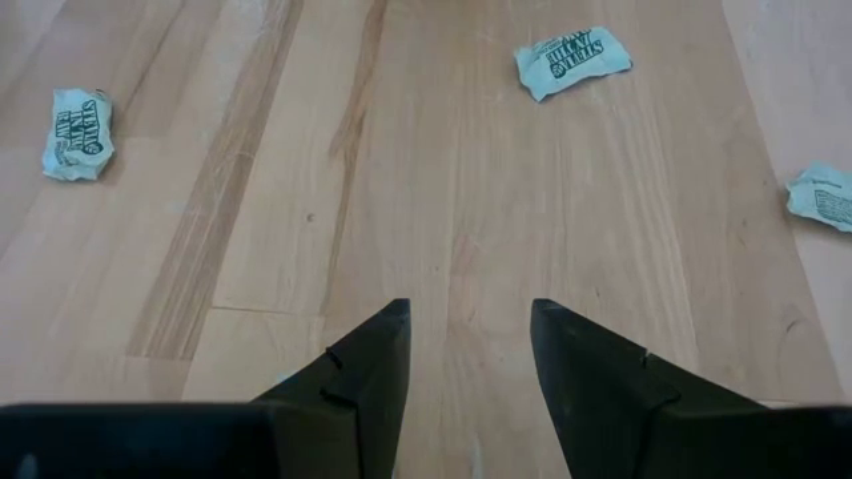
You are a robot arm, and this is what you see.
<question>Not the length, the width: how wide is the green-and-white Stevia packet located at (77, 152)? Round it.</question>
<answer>3 centimetres.</answer>
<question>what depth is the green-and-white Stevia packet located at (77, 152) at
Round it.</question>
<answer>19 centimetres.</answer>
